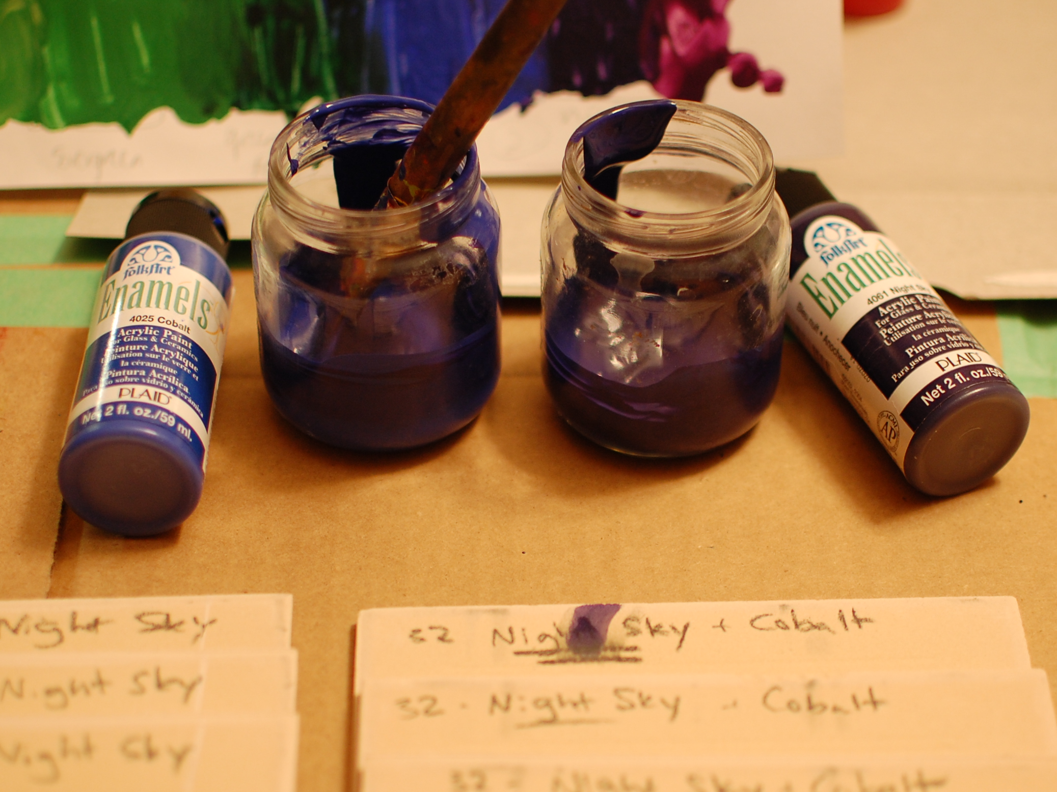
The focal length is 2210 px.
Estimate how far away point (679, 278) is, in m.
0.52
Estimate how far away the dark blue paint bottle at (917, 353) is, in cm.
57.3
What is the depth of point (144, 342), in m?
0.55
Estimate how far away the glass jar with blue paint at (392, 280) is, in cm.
55.5
